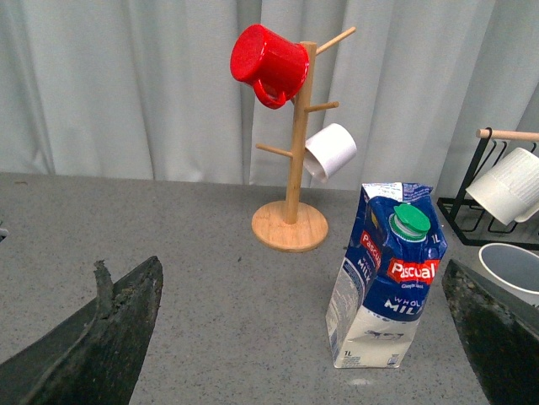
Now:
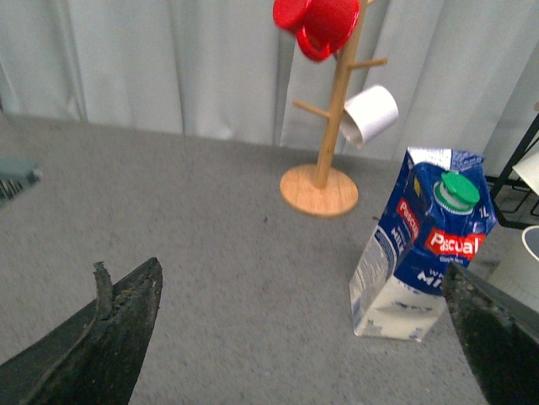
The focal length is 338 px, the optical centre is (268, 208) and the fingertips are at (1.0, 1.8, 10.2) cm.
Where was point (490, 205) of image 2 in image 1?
[441, 231]
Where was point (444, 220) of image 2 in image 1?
[401, 249]
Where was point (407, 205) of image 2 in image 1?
[368, 236]
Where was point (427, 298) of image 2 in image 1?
[396, 324]
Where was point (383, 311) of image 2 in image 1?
[358, 341]
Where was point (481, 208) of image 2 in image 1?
[433, 235]
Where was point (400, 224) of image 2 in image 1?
[364, 255]
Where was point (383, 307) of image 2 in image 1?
[357, 337]
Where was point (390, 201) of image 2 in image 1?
[353, 233]
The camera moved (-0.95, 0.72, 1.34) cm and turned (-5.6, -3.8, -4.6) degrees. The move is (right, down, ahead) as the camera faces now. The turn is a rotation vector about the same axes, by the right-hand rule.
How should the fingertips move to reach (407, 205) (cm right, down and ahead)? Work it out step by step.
Same point in image 1: (368, 236)
Lens distortion: small
Without the rotation = (368, 236) rotated by (5.6, 3.8, 4.6) degrees = (391, 212)
Shift in x = 391 - 407 = -16 px
Pixels from centre = 391 - 268 = 123 px
Depth = (focal length · move right - pixels from centre · move ahead) / shift = (338 · (-0.95) - 123 · 1.34) / (-16) = (-321.1 - 164.82) / (-16) = -485.92 / (-16) = 30.4 cm
Right of the camera = (x - centre x) · depth / focal length = (407 - 268) · 30.4 / 338 = 12.5 cm
Down from the camera = (y - centre y) · depth / focal length = (205 - 208) · 30.4 / 338 = -0.3 cm
From the fingertips = (right, down, depth) - fingertips = (12.5, -0.3, 30.4) - (1.0, 1.8, 10.2) = (11.5, -2.1, 20.2) cm
Between the fingers? no
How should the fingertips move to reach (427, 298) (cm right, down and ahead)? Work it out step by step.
Same point in image 1: (396, 324)
Lens distortion: small, but there's too little parallax to triangulate reliably
Depth by eye ≈ 29.5 cm
Right of the camera = (x - centre x) · depth / focal length = (427 - 268) · 29.5 / 338 = 13.9 cm
Down from the camera = (y - centre y) · depth / focal length = (298 - 208) · 29.5 / 338 = 7.9 cm
From the fingertips = (right, down, depth) - fingertips = (13.9, 7.9, 29.5) - (1.0, 1.8, 10.2) = (12.9, 6.1, 19.3) cm
Between the fingers? no
